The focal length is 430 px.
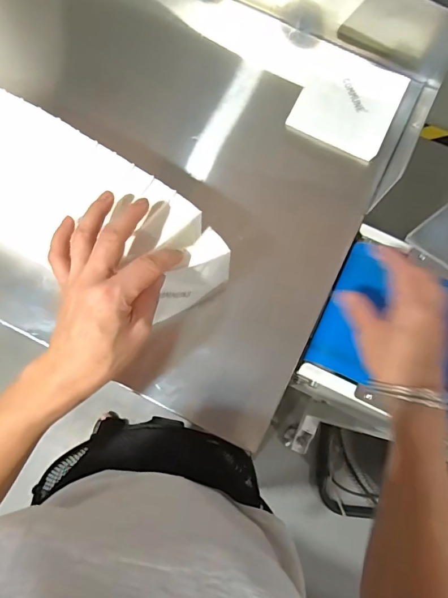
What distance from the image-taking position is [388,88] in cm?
52.6

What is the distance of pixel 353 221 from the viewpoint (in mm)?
510

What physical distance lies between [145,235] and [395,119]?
0.360 m

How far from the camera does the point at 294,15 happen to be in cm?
54.8

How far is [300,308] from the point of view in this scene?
18.68 inches

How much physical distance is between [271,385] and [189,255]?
0.606ft

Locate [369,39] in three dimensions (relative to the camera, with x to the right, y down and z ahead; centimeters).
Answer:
(18.0, -32.0, 52.6)

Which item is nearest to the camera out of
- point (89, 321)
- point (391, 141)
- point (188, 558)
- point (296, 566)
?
point (188, 558)

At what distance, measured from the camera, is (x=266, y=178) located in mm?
562

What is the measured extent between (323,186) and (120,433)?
0.382m

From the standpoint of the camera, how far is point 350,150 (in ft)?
1.703

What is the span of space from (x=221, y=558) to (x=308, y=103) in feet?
1.635

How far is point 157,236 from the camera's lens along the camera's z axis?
1.229ft

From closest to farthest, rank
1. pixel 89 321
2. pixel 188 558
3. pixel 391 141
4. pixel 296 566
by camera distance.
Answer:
pixel 188 558 → pixel 89 321 → pixel 296 566 → pixel 391 141

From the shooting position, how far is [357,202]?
1.689ft

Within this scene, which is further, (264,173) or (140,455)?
(264,173)

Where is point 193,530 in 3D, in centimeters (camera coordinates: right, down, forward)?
(-1.9, 14.4, 26.6)

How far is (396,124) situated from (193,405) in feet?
1.374

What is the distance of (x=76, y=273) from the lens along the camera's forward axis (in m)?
0.326

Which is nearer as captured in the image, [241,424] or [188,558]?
[188,558]

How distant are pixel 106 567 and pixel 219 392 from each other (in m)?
0.263

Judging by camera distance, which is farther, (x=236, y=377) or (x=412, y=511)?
(x=236, y=377)

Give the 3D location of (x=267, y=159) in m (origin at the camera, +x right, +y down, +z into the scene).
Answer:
(0.058, -0.183, 0.562)
